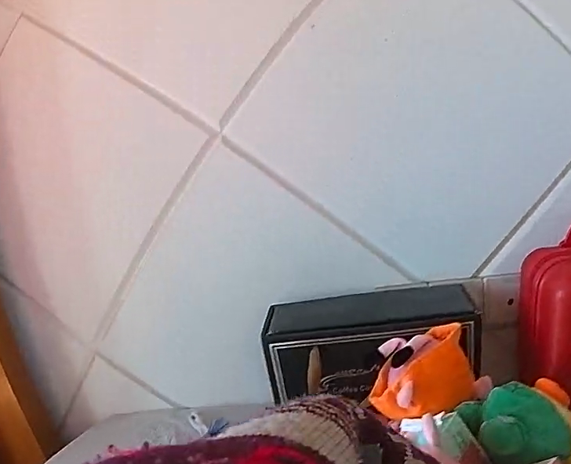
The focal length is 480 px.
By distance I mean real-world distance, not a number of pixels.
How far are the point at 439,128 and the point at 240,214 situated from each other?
0.991 feet

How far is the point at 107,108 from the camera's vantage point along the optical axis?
670 millimetres

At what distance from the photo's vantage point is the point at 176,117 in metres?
0.665

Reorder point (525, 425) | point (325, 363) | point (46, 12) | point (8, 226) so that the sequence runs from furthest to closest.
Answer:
1. point (8, 226)
2. point (46, 12)
3. point (325, 363)
4. point (525, 425)

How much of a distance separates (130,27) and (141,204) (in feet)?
0.880

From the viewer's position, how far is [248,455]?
81mm

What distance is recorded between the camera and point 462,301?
1.947ft

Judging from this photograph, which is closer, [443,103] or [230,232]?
[443,103]

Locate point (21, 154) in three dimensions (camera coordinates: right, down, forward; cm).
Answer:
(-42.5, -14.6, 69.6)

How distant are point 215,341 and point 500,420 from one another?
0.469 meters

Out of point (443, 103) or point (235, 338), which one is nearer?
point (443, 103)

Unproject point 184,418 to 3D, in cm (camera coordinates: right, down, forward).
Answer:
(-17.1, 30.1, 74.0)

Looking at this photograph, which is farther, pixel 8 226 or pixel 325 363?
pixel 8 226

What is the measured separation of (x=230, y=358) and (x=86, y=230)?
307 mm

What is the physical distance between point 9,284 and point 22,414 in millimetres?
224

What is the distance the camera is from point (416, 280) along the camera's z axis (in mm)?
685

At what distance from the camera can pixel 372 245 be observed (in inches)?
26.80

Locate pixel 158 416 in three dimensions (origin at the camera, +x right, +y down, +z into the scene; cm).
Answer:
(-22.1, 30.3, 75.6)

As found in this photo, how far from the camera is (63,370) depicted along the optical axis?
2.561 ft

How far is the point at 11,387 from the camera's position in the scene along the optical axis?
0.679m

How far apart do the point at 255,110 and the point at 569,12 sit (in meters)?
0.480

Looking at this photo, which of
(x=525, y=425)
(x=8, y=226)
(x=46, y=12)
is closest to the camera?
(x=525, y=425)

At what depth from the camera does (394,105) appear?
63.4cm
